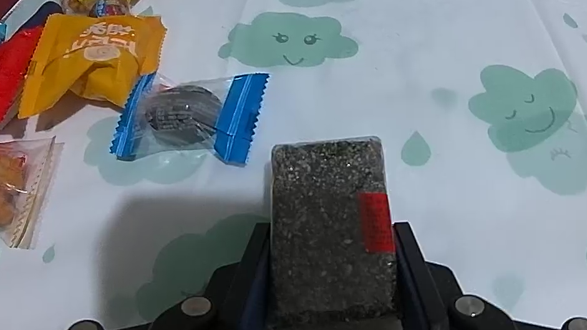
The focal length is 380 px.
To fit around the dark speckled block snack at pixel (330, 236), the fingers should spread 34 millimetres.
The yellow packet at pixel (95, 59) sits 147 millimetres from the camera.
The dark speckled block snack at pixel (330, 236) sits 105 millimetres from the camera.
